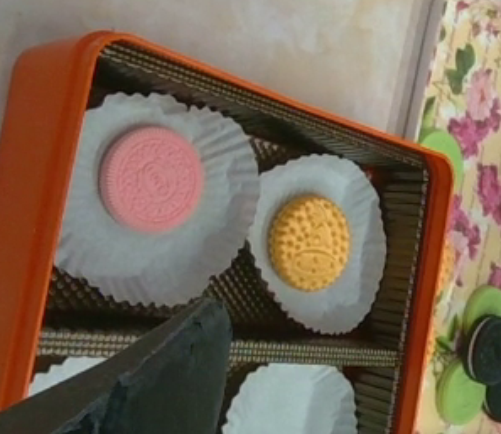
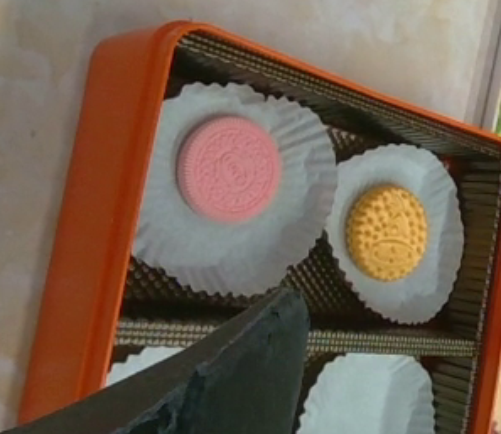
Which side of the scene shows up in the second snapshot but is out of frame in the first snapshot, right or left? Left.
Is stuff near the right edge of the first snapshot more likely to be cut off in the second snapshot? Yes.
